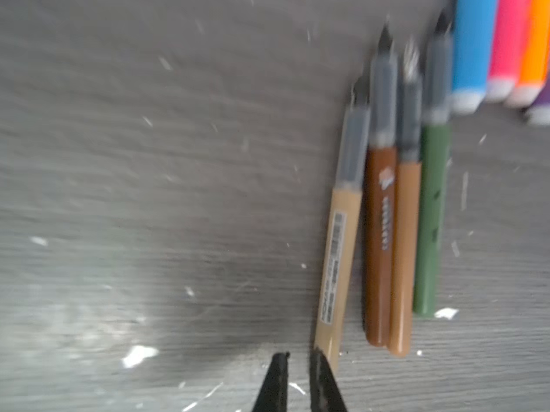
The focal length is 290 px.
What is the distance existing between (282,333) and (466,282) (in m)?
0.095

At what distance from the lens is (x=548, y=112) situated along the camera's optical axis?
0.124 metres

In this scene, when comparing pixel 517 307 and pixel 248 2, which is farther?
pixel 517 307

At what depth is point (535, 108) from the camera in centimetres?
12.6

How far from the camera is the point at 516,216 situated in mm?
141

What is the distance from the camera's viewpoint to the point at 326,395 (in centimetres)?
7.2

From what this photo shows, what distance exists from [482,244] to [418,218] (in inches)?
1.93

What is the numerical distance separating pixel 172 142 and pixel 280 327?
8.0 centimetres

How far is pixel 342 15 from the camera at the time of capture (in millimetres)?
114

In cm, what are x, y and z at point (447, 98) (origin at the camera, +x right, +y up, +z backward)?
(7.3, 4.2, -11.6)

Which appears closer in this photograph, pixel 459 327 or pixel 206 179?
pixel 206 179

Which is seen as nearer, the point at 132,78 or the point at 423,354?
the point at 132,78

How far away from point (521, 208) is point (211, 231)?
0.155 meters

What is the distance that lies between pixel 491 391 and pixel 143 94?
0.213 meters

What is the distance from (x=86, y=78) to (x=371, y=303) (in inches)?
5.13

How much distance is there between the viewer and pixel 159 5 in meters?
0.102

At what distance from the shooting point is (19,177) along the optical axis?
10.1 cm

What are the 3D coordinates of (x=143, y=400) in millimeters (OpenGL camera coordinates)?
(-48, -68, -115)

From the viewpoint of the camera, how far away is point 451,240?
0.442 feet

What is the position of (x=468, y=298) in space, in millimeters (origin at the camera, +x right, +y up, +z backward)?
(98, -44, -140)

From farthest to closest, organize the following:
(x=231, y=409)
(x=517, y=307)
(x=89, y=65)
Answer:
(x=517, y=307) → (x=231, y=409) → (x=89, y=65)

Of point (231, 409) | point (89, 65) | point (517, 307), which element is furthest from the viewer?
point (517, 307)

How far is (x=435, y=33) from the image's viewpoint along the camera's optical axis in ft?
0.392
